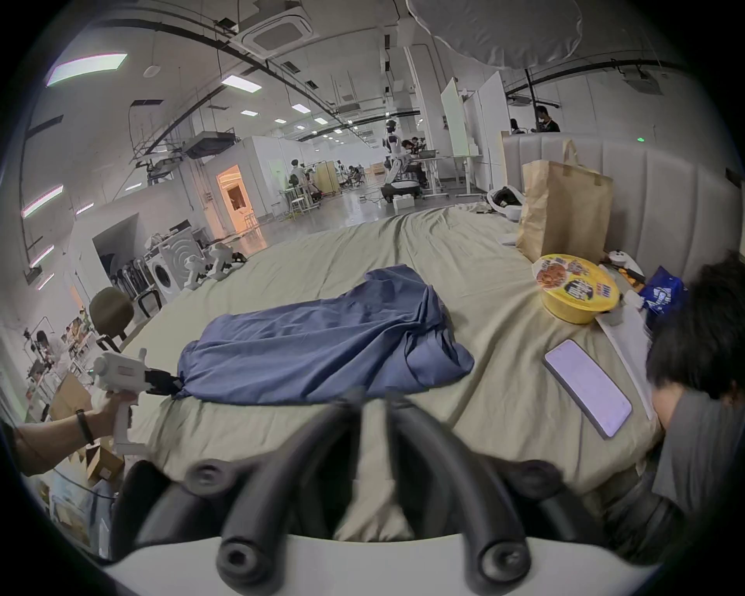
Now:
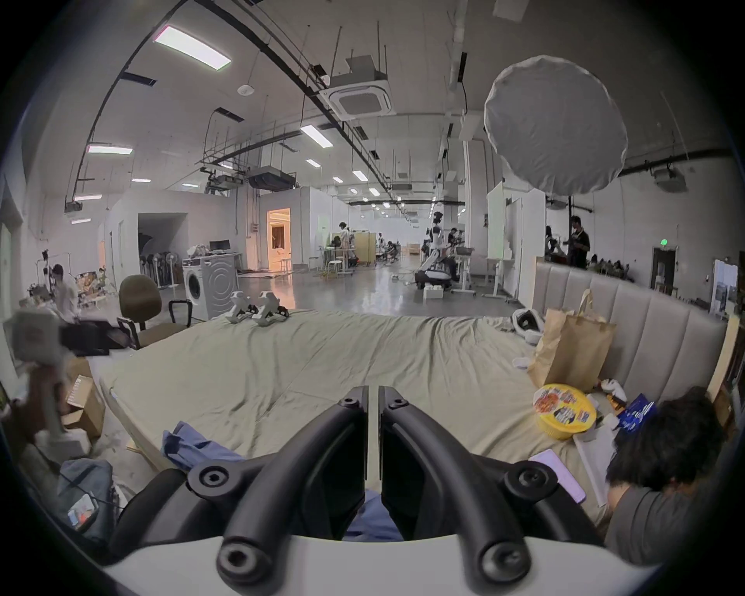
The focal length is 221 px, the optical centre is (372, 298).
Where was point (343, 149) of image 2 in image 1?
[275, 87]
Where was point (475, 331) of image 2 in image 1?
[446, 218]
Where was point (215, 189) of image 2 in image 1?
[158, 178]
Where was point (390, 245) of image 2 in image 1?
[352, 169]
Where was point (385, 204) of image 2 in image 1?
[337, 130]
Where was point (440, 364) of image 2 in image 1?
[408, 255]
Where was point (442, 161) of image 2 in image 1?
[386, 74]
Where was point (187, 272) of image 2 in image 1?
[152, 265]
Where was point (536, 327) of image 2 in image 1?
[516, 202]
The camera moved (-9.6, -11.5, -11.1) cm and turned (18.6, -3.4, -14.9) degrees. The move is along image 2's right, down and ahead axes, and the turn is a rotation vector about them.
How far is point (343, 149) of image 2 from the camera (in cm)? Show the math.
Match in image 1: (275, 87)
Lens distortion: too large to triangulate
Estimated depth: about 640.7 cm
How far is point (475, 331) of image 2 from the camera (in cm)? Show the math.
Match in image 1: (446, 218)
Lens distortion: too large to triangulate
Estimated depth: about 100.1 cm
